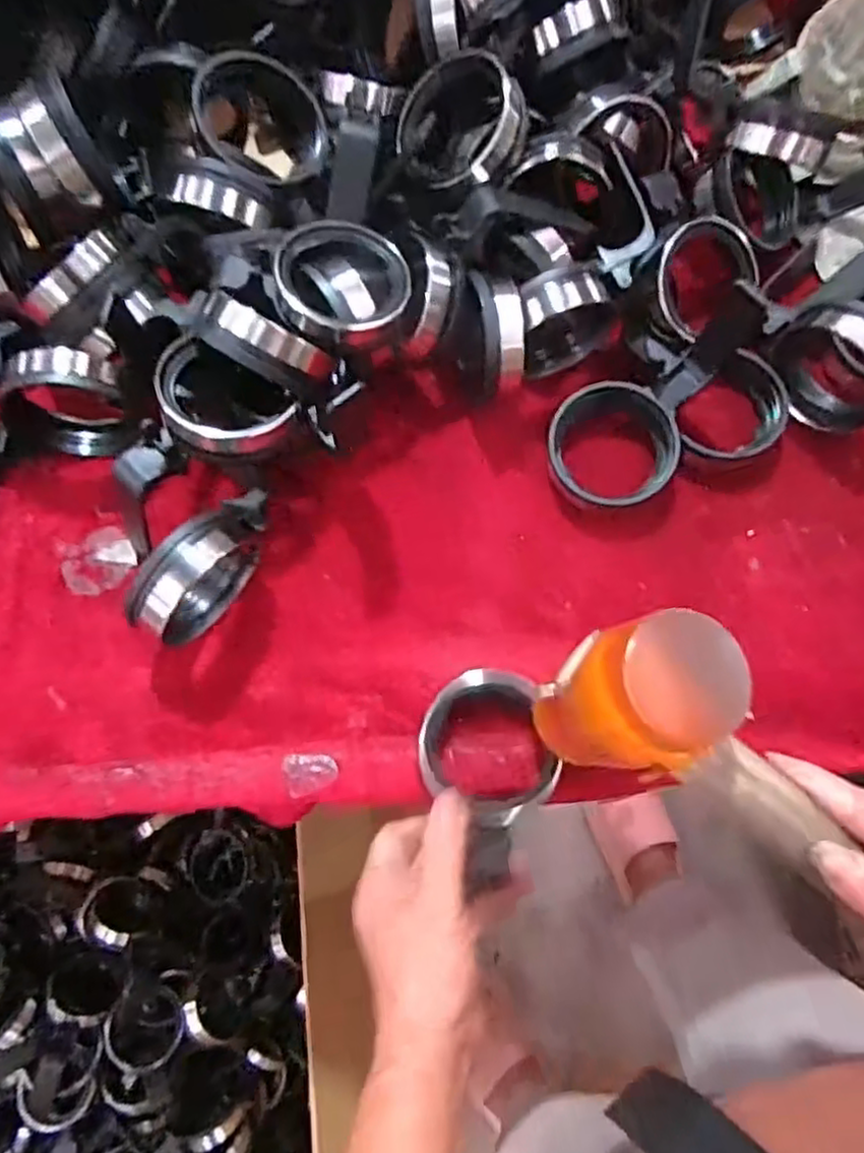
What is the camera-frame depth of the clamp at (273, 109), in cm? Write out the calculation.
Edge pixels: (192, 117), (326, 118)
Actual size across the line of sight: about 7.3 cm
Size in the image = sqrt((326 - 192)^2 + (118 - 117)^2) = 134 px
Focal length: about 710 px
Distance = focal length * actual size / size in the image = 710 * 7.3 / 134 = 38.7 cm
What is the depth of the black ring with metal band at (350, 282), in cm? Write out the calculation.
Edge pixels: (274, 282), (411, 282)
Actual size across the line of sight: about 7.2 cm
Size in the image = 411 - 274 = 137 px
Distance = focal length * actual size / size in the image = 710 * 7.2 / 137 = 37.3 cm
